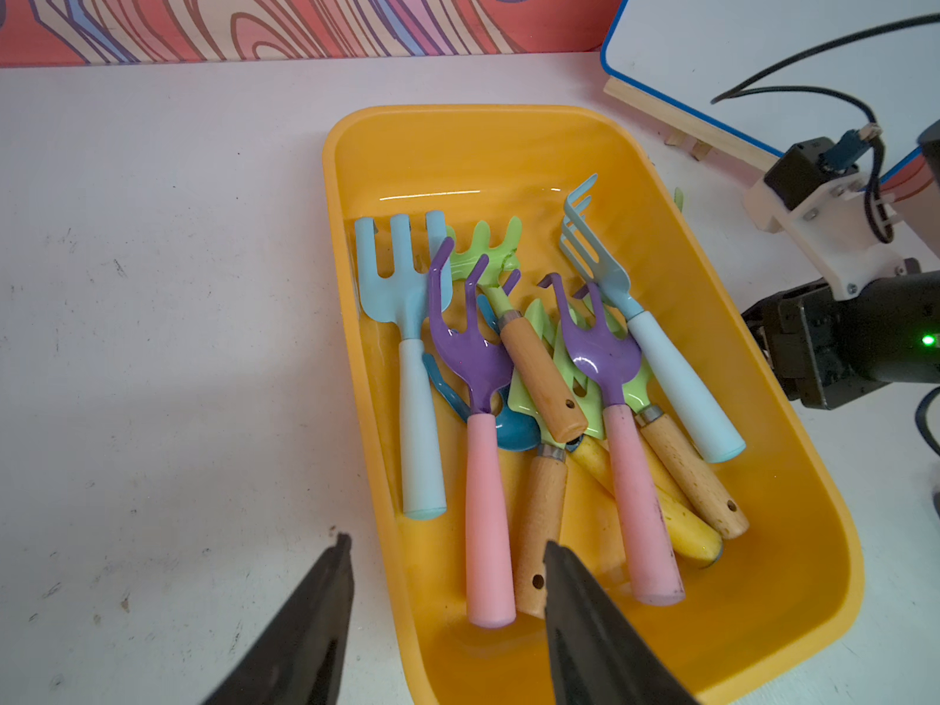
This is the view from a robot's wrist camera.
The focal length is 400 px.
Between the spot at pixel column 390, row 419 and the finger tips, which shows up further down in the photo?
the finger tips
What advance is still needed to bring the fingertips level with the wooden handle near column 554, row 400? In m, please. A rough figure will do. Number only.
0.13
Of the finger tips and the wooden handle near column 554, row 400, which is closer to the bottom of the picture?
the finger tips
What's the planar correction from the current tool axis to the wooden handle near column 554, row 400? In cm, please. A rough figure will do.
right 7 and down 5
